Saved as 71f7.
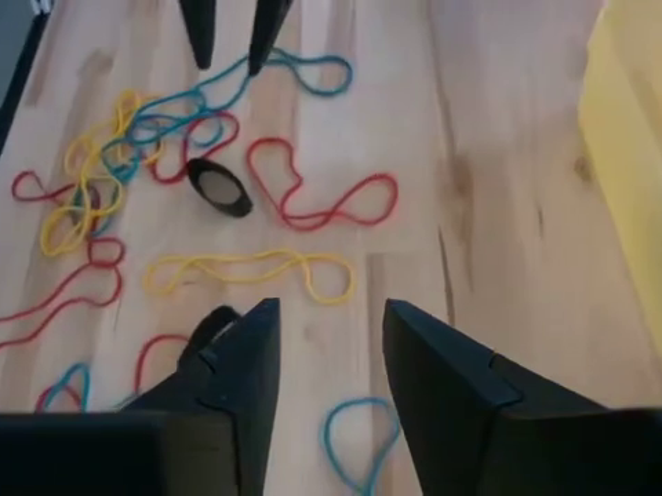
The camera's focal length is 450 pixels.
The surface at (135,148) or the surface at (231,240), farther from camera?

The surface at (135,148).

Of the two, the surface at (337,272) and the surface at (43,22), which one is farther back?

The surface at (43,22).

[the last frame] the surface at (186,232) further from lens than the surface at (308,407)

Yep.

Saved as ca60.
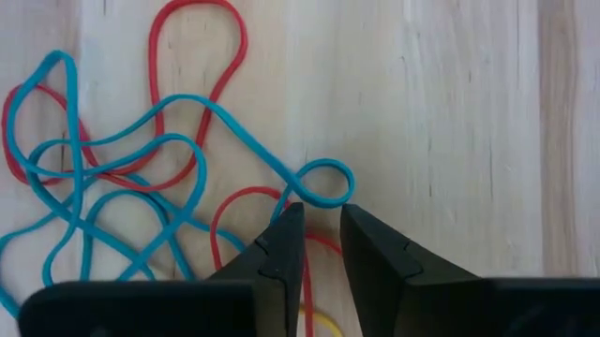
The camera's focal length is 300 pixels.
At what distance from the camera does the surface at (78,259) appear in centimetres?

12.6 centimetres.

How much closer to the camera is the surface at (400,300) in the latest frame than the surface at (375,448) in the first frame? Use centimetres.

17.0 centimetres.

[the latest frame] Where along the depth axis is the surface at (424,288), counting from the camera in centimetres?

5.5 centimetres.

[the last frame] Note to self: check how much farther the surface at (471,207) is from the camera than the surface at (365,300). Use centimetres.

2.2 centimetres.

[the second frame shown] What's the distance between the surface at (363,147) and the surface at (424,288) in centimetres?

6.3 centimetres.

